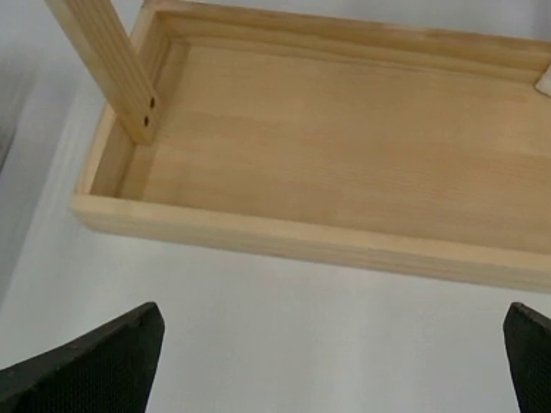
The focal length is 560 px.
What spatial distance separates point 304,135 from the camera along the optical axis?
0.551m

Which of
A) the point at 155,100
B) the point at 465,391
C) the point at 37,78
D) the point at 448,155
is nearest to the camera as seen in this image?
the point at 465,391

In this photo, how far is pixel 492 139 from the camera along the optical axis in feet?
1.724

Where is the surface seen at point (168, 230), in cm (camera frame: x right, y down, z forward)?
(-9.0, 2.1, 49.2)

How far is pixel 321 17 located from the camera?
55.3cm

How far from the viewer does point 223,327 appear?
481 millimetres

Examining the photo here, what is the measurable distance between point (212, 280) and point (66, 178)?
0.600 feet

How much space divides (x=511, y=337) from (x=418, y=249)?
0.305 m

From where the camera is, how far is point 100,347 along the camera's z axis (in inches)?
4.52

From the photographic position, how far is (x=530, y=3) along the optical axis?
601 millimetres

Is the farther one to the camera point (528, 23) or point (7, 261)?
point (528, 23)

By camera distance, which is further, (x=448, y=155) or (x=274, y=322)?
(x=448, y=155)

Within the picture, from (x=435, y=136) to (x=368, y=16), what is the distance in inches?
6.73

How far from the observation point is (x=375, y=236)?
1.469ft

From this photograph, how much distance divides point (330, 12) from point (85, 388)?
57.9 centimetres

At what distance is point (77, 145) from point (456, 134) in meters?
0.374

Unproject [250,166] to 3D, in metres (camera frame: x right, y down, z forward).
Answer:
(-0.022, -0.037, 0.542)

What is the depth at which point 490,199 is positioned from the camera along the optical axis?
0.499 metres

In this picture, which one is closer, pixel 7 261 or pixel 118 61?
pixel 118 61

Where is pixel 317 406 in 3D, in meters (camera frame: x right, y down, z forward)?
(0.034, 0.163, 0.442)

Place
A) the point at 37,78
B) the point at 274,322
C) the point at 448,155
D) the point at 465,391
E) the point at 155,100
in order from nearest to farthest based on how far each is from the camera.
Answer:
1. the point at 465,391
2. the point at 274,322
3. the point at 448,155
4. the point at 155,100
5. the point at 37,78

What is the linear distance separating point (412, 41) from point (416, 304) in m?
0.255

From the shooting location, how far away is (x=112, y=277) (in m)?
0.513
